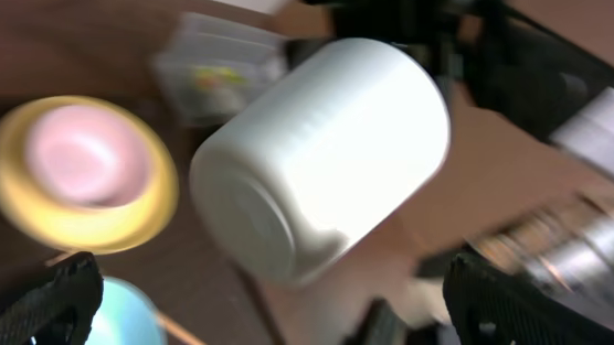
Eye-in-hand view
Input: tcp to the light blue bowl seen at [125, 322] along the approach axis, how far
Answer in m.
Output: 0.139
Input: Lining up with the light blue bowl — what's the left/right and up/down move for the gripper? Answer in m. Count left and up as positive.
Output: (0.124, -0.201)
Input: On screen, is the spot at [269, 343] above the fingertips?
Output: no
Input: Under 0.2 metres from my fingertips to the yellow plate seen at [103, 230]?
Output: no
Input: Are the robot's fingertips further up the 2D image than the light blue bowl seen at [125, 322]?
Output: yes
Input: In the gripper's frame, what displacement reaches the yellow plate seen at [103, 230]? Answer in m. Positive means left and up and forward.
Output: (0.170, -0.166, 0.219)
